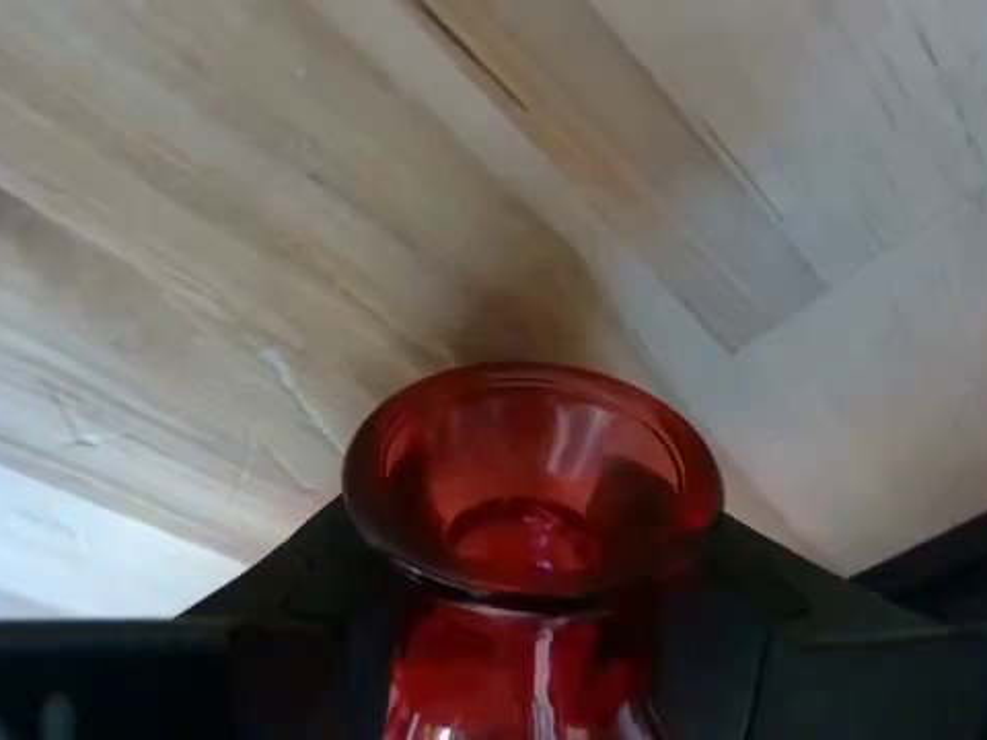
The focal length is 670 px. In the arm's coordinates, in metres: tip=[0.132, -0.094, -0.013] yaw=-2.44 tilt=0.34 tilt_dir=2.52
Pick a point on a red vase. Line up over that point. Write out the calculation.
Red vase: at (533, 496)
Going straight down, the gripper lands at: (520, 491)
Gap right in the image ≈ 0.001 m
Gap up in the image ≈ 0.007 m
Image right, in the arm's axes = (cos(yaw), sin(yaw)) = (cos(-2.44), sin(-2.44)) = (-0.764, -0.645)
Image up, in the arm's axes = (-sin(yaw), cos(yaw)) = (0.645, -0.764)
Move = gap right × image right + gap up × image up = 0.001 × (-0.764, -0.645) + 0.007 × (0.645, -0.764) = (0.004, -0.006) m
Goal = tip + move = (0.132, -0.094) + (0.004, -0.006) = (0.136, -0.100) m
Length of the move = √(0.004² + (-0.006)²) = 0.007 m
Lined up already (within 0.02 m)? 0.007 < 0.02, so yes
